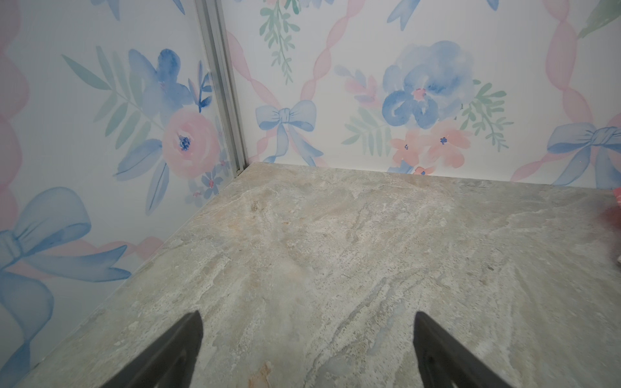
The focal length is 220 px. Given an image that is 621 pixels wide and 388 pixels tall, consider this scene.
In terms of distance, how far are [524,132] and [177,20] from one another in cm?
62.8

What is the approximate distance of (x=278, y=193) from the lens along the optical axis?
0.40 meters

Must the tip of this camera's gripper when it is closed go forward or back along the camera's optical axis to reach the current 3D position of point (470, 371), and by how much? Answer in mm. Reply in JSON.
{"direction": "back", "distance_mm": 32}

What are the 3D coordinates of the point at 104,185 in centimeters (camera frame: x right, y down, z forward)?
(-25.7, -1.6, 27.7)

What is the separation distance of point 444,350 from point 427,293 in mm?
183

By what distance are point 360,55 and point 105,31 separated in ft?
1.22

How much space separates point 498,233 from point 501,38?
288mm

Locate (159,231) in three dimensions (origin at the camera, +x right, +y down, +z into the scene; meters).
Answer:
(-0.244, 0.051, 0.363)

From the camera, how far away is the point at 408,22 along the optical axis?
0.36 m

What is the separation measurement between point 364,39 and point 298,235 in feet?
1.12

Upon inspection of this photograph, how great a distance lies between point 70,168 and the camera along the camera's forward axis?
241 mm

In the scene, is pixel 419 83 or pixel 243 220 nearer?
pixel 243 220

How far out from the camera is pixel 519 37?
0.34 metres

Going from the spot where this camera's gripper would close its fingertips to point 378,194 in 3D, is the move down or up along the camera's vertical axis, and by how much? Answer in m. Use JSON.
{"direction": "up", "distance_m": 0.057}

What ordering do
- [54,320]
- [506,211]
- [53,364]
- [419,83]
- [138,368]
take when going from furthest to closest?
[419,83] > [506,211] > [54,320] > [53,364] > [138,368]

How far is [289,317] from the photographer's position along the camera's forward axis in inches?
8.44

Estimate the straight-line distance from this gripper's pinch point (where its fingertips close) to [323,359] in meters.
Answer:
0.12

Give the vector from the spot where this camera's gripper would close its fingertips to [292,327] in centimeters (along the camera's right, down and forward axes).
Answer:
(-1.2, 6.4, 11.3)

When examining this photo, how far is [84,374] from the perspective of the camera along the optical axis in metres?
0.18

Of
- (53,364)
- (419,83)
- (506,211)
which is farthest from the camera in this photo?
(419,83)

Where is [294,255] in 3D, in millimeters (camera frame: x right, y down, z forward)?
(-14, 68, 279)

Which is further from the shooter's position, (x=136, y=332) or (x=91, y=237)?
(x=91, y=237)

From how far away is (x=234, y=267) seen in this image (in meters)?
0.27

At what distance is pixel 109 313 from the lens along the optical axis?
0.23 m

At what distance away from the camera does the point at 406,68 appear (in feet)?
1.28

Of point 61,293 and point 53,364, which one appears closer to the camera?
point 53,364

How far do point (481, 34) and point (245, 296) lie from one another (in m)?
0.50
